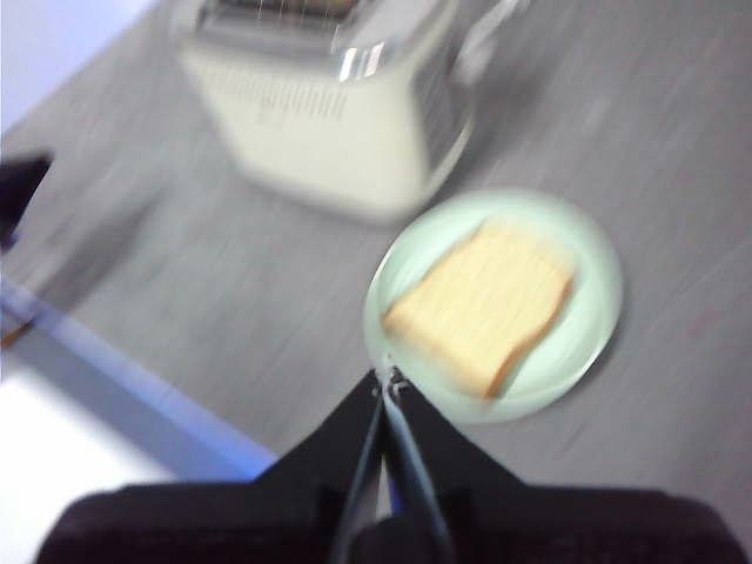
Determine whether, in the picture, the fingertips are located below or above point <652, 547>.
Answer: above
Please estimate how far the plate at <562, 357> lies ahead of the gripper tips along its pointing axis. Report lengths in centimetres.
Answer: approx. 25 cm
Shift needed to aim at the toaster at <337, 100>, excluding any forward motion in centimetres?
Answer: 4 cm left and 5 cm up
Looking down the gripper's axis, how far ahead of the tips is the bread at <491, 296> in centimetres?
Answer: approx. 29 cm
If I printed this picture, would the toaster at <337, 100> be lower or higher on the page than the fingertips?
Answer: higher
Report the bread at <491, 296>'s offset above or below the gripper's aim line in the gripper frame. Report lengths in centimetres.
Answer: 10 cm down
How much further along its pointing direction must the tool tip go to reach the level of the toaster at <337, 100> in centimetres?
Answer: approx. 31 cm
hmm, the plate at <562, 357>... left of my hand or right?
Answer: right
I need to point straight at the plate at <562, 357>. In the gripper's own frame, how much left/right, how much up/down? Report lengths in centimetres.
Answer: 14 cm right and 13 cm down
